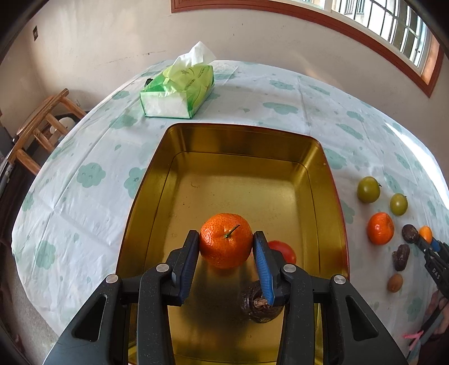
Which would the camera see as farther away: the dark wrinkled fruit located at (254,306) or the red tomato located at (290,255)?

The red tomato

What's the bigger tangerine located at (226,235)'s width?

3.5 centimeters

